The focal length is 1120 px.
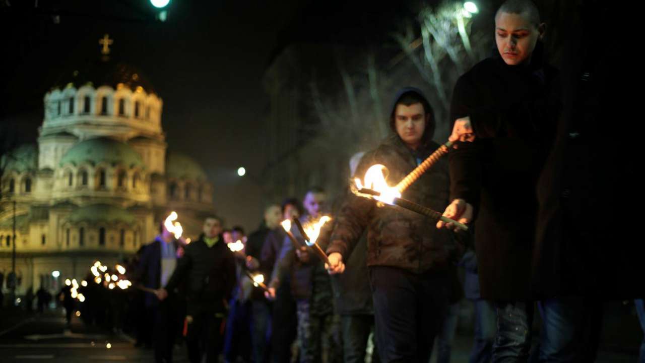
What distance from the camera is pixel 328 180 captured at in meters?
71.6

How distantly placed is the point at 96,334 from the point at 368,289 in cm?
2222

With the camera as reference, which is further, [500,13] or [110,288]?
[110,288]

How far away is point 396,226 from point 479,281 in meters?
1.66

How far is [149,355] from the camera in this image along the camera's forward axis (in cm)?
1778

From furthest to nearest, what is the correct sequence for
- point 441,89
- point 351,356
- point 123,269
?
point 441,89 > point 123,269 > point 351,356

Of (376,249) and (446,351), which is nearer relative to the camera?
(376,249)

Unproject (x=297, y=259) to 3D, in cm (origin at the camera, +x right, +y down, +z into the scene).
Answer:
(-20, 61, 880)

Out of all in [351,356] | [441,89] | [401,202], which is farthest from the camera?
[441,89]

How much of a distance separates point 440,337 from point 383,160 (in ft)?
10.7

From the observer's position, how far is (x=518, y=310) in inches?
194

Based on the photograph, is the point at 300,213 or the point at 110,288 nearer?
the point at 300,213

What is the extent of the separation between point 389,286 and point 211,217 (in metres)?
7.53

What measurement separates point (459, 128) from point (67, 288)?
4084cm

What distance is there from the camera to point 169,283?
13.9 meters

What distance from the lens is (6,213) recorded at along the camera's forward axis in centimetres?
5688

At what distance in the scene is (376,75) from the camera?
55969 mm

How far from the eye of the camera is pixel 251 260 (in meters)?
13.5

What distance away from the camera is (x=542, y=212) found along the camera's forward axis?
14.7ft

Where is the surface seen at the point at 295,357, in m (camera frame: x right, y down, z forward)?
(-0.38, 2.45, 15.61)

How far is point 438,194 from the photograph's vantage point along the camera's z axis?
6.79 m

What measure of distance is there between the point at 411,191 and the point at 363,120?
4541 centimetres

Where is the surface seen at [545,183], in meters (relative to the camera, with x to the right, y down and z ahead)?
(0.92, 0.01, 4.61)
